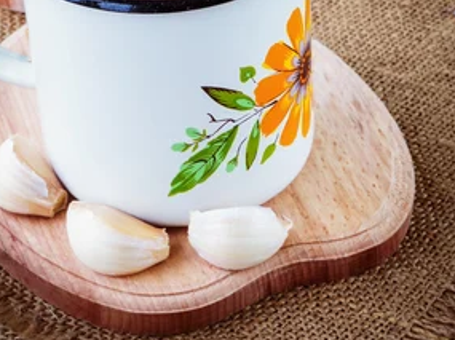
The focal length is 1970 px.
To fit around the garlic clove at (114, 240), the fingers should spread 17 millimetres.
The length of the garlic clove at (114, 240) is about 29 millimetres.
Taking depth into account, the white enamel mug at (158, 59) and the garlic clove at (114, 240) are 54 millimetres apart.
